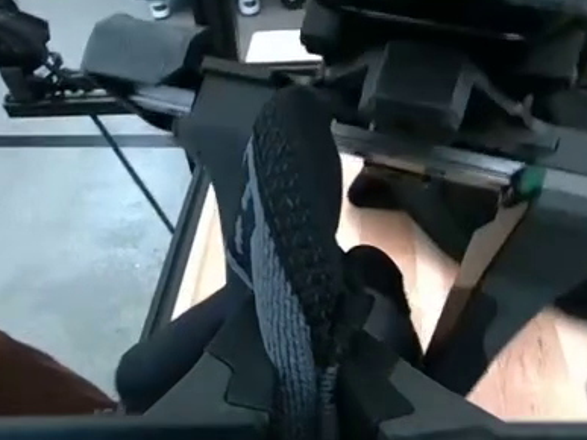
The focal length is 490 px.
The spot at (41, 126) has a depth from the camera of 187cm.
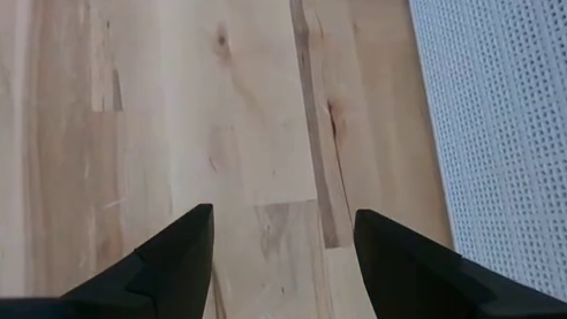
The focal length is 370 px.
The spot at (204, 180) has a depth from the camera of 23cm.
